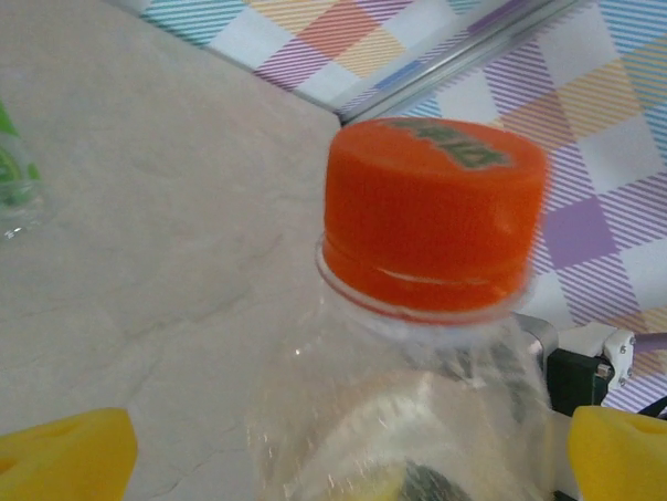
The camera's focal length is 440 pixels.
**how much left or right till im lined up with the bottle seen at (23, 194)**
Left by 8.3 in

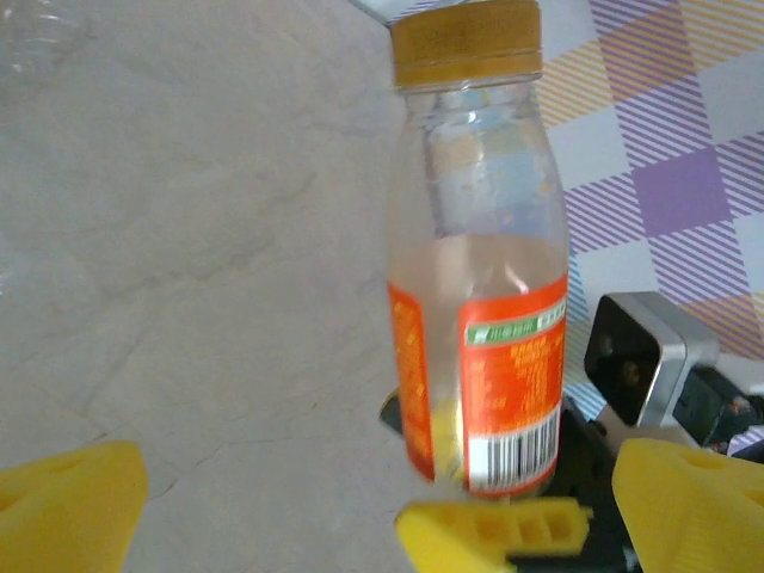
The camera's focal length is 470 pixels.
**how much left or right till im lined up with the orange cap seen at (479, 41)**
Right by 1.0 in

